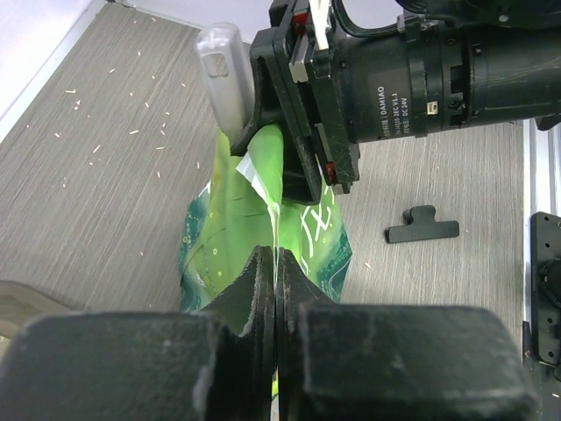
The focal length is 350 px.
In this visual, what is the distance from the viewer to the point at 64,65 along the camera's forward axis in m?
0.500

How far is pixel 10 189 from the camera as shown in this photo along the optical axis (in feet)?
1.381

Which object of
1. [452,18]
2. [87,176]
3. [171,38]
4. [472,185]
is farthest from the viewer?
[171,38]

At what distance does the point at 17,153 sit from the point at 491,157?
66.3 cm

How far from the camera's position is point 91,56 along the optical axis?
1.677 ft

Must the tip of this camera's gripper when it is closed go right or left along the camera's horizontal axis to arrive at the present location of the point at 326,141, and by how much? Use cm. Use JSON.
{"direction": "right", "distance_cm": 2.8}

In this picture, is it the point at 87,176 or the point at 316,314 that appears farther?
the point at 87,176

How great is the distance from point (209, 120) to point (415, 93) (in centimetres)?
37.5

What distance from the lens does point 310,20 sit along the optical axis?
0.488ft

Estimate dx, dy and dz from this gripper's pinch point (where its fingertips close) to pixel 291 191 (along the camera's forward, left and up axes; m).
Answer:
(0.069, -0.010, 0.031)

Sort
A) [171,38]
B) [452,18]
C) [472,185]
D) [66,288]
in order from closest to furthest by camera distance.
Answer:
1. [452,18]
2. [66,288]
3. [472,185]
4. [171,38]

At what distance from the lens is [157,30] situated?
54.3cm

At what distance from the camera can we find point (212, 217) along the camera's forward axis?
9.27 inches

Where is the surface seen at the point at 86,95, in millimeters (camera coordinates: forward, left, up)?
(484, 277, 166)

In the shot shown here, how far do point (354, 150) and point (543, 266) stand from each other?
0.405 metres

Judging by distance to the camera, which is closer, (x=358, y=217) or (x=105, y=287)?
(x=105, y=287)

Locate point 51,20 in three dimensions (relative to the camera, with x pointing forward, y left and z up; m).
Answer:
(0.509, 0.344, 0.286)

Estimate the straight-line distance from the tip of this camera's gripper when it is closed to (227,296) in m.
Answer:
0.062

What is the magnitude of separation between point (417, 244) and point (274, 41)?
371mm

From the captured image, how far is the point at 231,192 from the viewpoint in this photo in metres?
0.217

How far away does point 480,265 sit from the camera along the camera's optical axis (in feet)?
1.465

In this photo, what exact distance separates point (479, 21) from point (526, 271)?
42.7 cm

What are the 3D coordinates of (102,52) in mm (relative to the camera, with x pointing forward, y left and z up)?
(516, 270, 243)

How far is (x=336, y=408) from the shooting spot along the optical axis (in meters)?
0.029

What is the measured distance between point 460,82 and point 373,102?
0.039 m

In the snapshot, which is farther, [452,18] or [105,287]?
[105,287]

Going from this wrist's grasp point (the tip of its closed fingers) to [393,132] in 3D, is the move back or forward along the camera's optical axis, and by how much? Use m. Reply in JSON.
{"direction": "forward", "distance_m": 0.027}
